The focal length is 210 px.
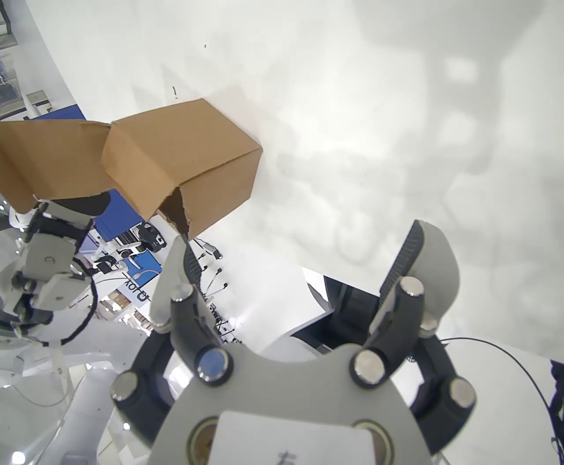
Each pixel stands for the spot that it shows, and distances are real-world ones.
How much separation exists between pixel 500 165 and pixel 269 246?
0.741 feet

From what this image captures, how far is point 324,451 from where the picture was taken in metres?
0.044

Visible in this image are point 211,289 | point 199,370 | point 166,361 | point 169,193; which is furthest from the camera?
point 211,289

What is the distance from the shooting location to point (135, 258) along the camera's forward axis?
3.684 metres

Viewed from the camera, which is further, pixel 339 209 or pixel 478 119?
pixel 339 209

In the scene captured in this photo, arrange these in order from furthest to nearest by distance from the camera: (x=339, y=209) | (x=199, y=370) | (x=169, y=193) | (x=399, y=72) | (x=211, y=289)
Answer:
(x=211, y=289) > (x=339, y=209) > (x=169, y=193) > (x=399, y=72) > (x=199, y=370)

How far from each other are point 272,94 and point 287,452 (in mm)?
174

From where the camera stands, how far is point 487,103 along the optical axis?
86 millimetres

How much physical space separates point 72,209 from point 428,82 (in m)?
0.310

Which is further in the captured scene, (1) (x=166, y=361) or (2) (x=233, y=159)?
(2) (x=233, y=159)

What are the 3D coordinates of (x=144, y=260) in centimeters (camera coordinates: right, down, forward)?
(-262.0, 64.1, 368.5)

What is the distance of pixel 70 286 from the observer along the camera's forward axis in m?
0.139

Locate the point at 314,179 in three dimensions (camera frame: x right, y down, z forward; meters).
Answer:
(0.020, -0.035, 0.167)

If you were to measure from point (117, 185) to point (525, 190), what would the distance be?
9.67 inches

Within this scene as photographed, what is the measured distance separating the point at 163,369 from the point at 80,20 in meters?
0.445

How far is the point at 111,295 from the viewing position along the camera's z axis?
376.2 cm

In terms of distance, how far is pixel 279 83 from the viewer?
0.138 m

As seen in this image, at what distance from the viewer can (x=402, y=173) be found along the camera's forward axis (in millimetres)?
125

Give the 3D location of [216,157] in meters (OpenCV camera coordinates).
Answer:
(-0.054, -0.049, 0.153)

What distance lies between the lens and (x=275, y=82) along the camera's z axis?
13.9cm

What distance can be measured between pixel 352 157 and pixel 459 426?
0.427 feet

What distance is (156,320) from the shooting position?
76 mm
